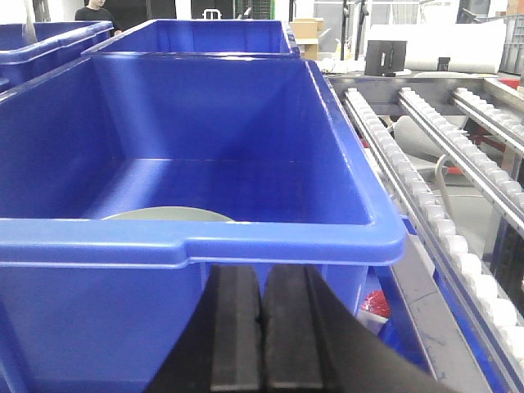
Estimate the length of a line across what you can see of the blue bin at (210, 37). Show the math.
True size ~ 33.7 cm
Edge pixels: (116, 36), (294, 39)
Size in the image = sqrt((294 - 116)**2 + (39 - 36)**2) = 178 px
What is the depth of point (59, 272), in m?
0.231
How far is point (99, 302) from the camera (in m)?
0.248
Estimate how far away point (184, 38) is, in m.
1.029
